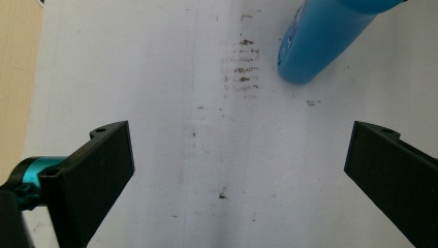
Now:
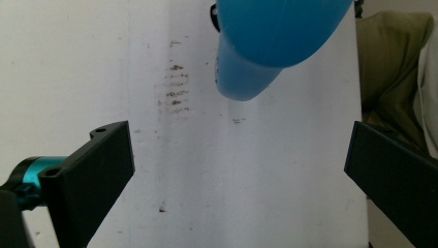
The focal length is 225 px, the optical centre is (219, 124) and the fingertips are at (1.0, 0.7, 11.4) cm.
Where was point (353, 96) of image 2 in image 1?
out of view
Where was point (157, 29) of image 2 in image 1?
[227, 1]
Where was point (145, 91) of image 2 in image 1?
[211, 65]
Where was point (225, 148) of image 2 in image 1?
[297, 132]
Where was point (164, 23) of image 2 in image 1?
out of view
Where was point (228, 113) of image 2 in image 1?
[302, 94]
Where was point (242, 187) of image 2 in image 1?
[314, 178]
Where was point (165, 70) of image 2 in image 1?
[234, 45]
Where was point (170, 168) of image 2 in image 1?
[234, 151]
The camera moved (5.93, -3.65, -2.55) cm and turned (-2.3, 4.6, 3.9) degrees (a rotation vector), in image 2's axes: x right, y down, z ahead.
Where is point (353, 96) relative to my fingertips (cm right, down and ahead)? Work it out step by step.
In image 1: out of view, so can't triangulate
Depth ≈ 29.2 cm
Right of the camera ≈ 17.6 cm
Down from the camera ≈ -3.6 cm
Offset = (right, down, depth) - fingertips = (17.6, -3.6, 29.2) - (1.0, 0.7, 11.4) = (16.6, -4.3, 17.8) cm
Would the fingertips close on that exact spot? no
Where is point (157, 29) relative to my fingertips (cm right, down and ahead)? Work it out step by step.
In image 1: (227, 1)
Lens distortion: small
Corrected for the turn = (227, 1) rotated by (2.3, -4.6, -3.9) degrees = (200, -11)
Parallax in x = 200 - 157 = 43 px
Pixels from centre = 200 - 219 = -19 px
Depth = (focal length * move right - pixels from centre * move ahead) / parallax = (225 * 5.93 - (-19) * (-2.55)) / 43 = (1334.25 - 48.45) / 43 = 1285.8 / 43 = 29.9 cm
Right of the camera = (x - centre x) * depth / focal length = (157 - 219) * 29.9 / 225 = -8.2 cm
Down from the camera = (y - centre y) * depth / focal length = (29 - 124) * 29.9 / 225 = -12.6 cm
Offset = (right, down, depth) - fingertips = (-8.2, -12.6, 29.9) - (1.0, 0.7, 11.4) = (-9.2, -13.3, 18.5) cm
Would the fingertips close on that exact spot? no
